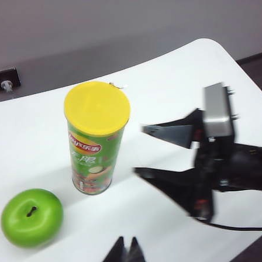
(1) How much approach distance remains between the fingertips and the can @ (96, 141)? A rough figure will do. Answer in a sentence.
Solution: The remaining forward travel before the fingers are even with the can @ (96, 141) is 19 cm.
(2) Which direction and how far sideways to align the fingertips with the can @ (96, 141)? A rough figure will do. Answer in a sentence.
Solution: With respect to the gripper tips, the lateral displacement of the can @ (96, 141) is 5 cm left.
